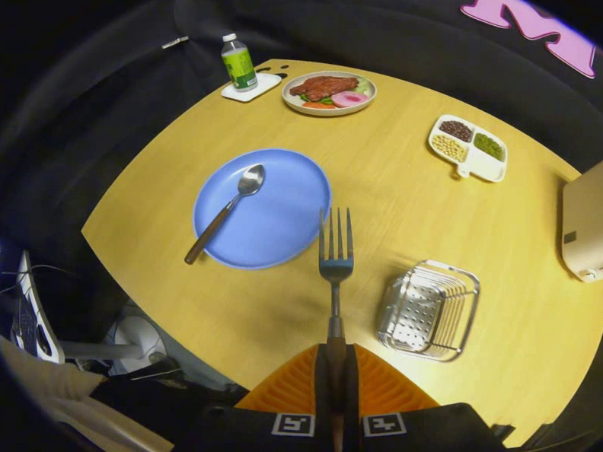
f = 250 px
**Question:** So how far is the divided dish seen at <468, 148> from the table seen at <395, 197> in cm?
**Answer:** 20.0 centimetres

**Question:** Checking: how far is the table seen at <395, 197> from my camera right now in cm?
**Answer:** 35.1 centimetres

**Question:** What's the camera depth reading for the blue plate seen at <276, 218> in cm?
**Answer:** 35.0 centimetres

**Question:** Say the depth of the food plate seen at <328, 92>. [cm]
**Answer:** 45.1 centimetres

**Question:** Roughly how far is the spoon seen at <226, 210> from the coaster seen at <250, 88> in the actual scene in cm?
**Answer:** 41.4 centimetres

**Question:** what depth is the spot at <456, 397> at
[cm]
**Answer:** 19.7 centimetres

